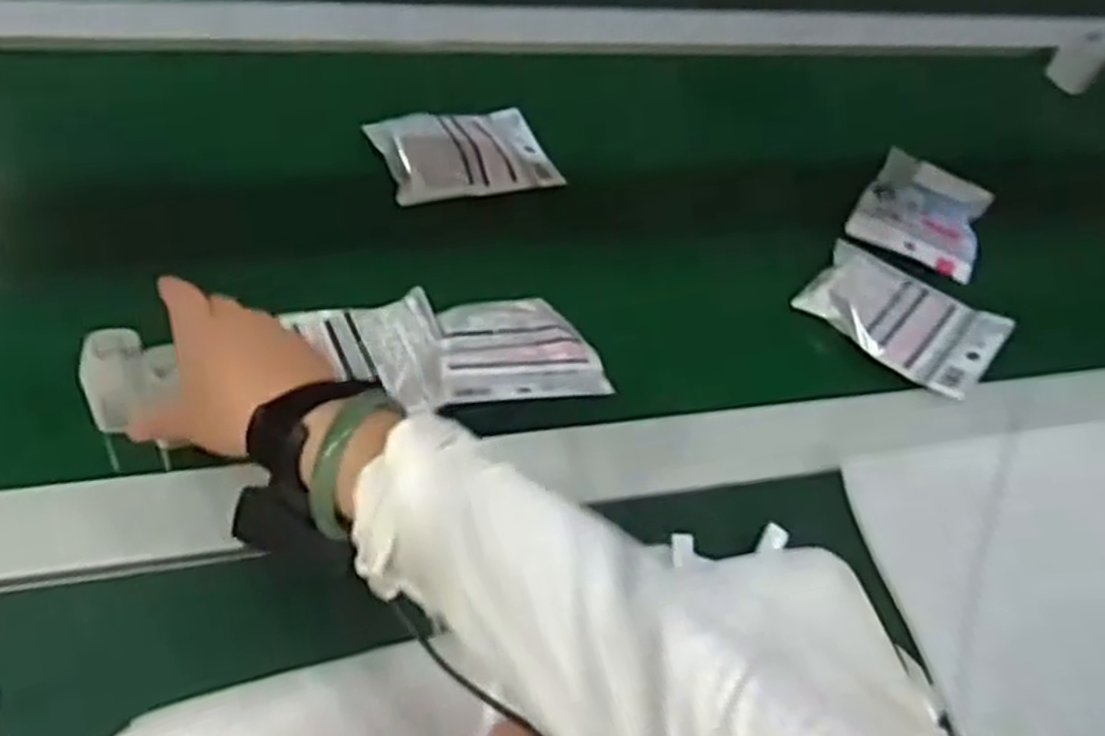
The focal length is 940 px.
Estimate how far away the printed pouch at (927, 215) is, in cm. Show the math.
Edges: (856, 201), (977, 257)
Real size: about 10.9 cm
Size in the image = sqrt((977 - 856)^2 + (257 - 201)^2) = 133 px
Distance = focal length * real size / size in the image = 940 * 10.9 / 133 = 77.0 cm
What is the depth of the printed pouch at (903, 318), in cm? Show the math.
Edges: (812, 281), (990, 365)
Real size: about 14.3 cm
Size in the image = sqrt((990 - 812)^2 + (365 - 281)^2) = 197 px
Distance = focal length * real size / size in the image = 940 * 14.3 / 197 = 68.2 cm
